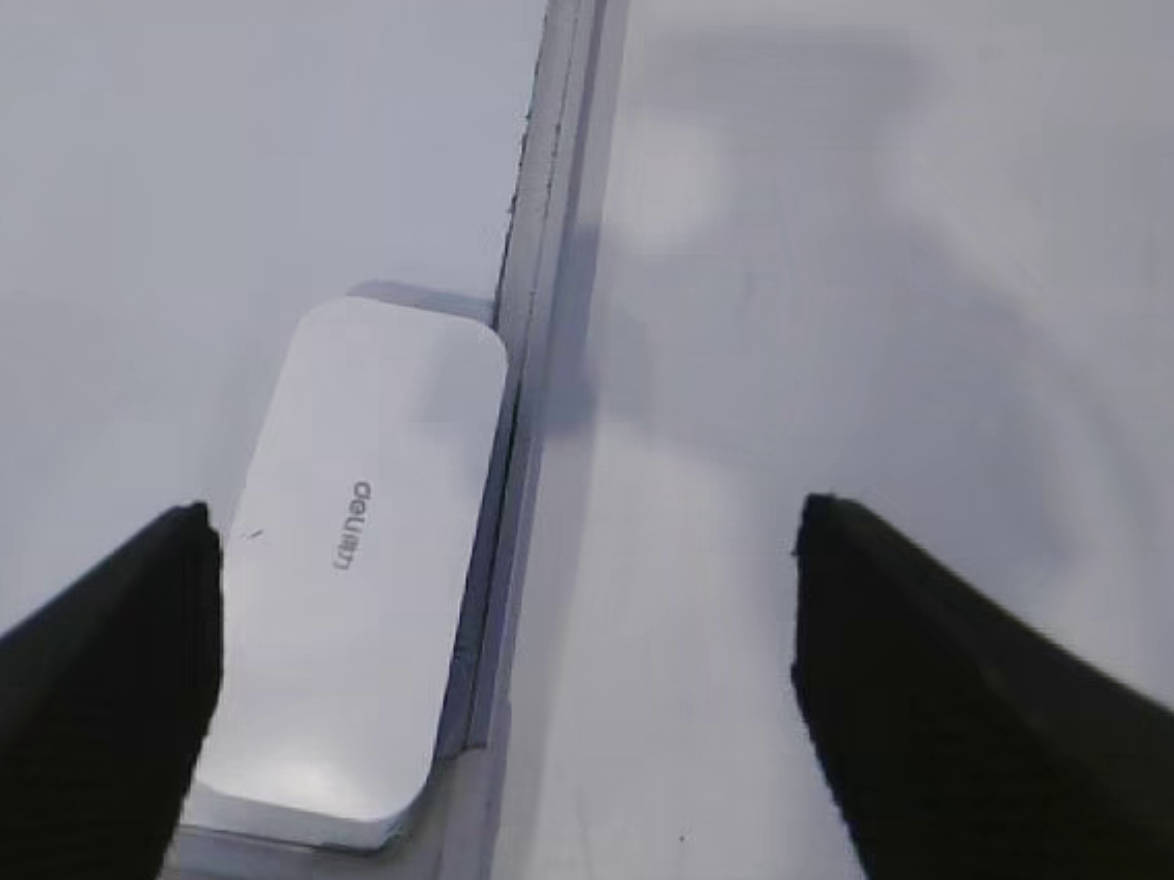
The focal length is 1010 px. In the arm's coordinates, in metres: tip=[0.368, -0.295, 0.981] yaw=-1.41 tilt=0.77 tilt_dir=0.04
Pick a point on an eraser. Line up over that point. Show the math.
Eraser: at (361, 558)
Spot straight below the gripper: (432, 637)
Gap right in the image ≈ -0.018 m
Gap up in the image ≈ 0.019 m
Image right, in the arm's axes = (cos(yaw), sin(yaw)) = (cos(-1.41), sin(-1.41)) = (0.160, -0.987)
Image up, in the arm's axes = (-sin(yaw), cos(yaw)) = (0.987, 0.160)
Move = gap right × image right + gap up × image up = -0.018 × (0.160, -0.987) + 0.019 × (0.987, 0.160) = (0.016, 0.021) m
Goal = tip + move = (0.368, -0.295) + (0.016, 0.021) = (0.384, -0.274) m
Distance to move = √(0.016² + 0.021²) = 0.026 m
Lined up before moving (within 0.02 m)? 0.026 ≥ 0.02, so no
